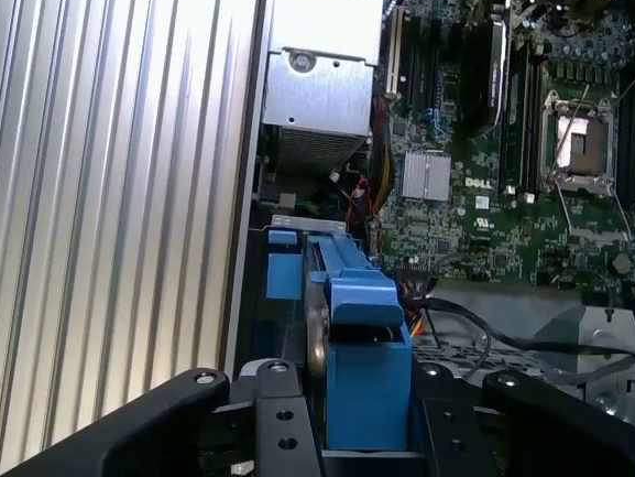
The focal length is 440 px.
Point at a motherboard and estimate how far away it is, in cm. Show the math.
Location: (483, 213)
Opposite edges: (515, 282), (539, 21)
Size in the image = √((539 - 515)² + (282 - 21)²) = 262 px
Physical size ≈ 26.0 cm
Depth = focal length × physical size / size in the image = 440 × 26.0 / 262 = 43.7 cm
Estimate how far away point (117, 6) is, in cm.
40.8
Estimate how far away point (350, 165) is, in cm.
38.3
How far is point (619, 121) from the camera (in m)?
0.435
